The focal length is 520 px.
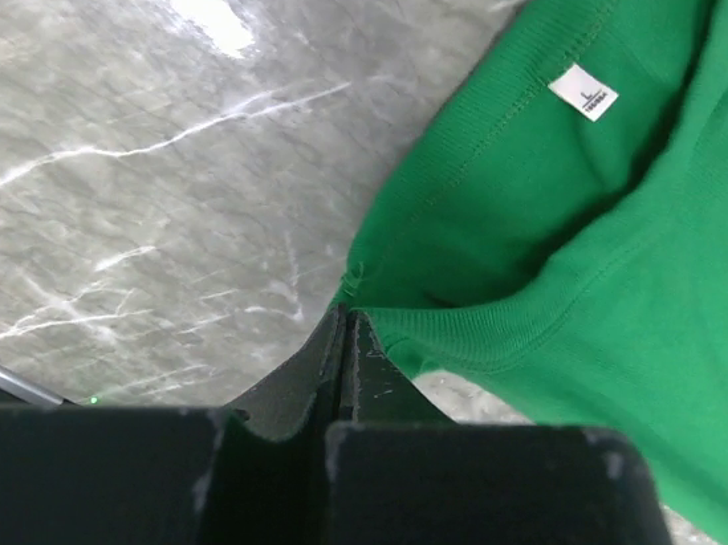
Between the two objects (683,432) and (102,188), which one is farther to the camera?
(683,432)

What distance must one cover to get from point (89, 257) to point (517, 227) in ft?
0.55

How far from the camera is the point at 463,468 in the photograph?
0.03m

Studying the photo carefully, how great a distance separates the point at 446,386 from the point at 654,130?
0.483ft

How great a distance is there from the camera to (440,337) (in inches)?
7.82

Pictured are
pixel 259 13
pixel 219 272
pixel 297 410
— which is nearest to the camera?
pixel 297 410

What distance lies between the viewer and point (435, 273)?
8.09 inches

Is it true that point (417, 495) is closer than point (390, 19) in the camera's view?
Yes

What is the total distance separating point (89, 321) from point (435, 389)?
0.532 ft

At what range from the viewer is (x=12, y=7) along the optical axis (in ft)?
0.49

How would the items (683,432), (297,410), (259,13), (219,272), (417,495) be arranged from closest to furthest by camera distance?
(417,495)
(297,410)
(259,13)
(219,272)
(683,432)

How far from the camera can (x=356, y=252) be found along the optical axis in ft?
0.66

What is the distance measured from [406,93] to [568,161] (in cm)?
6.3

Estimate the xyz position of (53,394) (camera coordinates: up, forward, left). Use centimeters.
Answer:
(-5.8, 24.9, 14.8)

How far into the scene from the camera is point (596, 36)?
15.7 centimetres

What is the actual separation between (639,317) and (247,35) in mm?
194

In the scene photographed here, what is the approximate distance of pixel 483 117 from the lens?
0.566 ft

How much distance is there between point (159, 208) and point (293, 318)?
0.237ft

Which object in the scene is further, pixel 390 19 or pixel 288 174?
pixel 288 174

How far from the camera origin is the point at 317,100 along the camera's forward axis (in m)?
0.17

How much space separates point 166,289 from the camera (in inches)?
8.47

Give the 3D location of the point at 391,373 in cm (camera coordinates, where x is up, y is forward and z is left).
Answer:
(-1.9, 9.8, -0.5)

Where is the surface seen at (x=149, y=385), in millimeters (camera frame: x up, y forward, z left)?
(-54, 249, 102)
